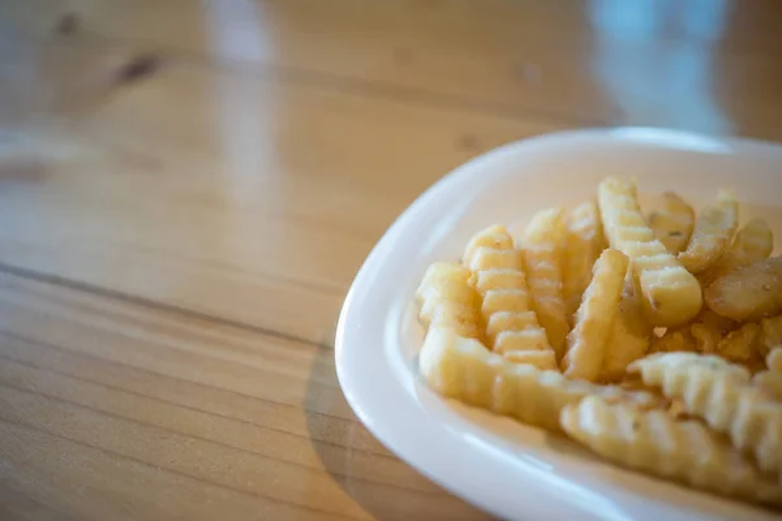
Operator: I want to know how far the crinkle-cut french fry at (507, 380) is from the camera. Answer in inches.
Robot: 11.4 in.
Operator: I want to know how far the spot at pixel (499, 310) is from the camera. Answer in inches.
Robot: 12.2 in.
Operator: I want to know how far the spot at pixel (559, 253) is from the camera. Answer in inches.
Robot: 13.3 in.
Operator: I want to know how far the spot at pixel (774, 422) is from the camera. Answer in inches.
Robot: 10.5 in.
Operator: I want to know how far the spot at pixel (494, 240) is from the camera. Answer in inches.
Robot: 12.9 in.
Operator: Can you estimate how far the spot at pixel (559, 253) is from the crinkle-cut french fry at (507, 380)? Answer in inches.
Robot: 2.4 in.
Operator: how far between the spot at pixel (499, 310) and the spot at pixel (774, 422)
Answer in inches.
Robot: 3.0 in.
